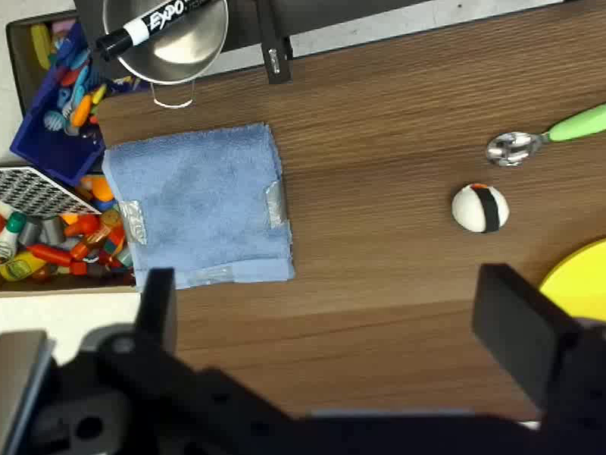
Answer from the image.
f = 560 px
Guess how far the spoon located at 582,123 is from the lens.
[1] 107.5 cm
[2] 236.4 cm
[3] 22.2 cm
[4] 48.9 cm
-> 4
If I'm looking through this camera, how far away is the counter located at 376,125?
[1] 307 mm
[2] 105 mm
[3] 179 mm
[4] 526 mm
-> 4
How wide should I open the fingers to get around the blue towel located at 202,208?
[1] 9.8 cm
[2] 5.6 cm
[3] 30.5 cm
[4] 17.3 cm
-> 4
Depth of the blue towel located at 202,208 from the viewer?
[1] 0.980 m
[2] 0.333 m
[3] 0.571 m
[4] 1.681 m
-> 3
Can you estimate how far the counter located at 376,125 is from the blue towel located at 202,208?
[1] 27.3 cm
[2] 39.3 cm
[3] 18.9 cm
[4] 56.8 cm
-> 3
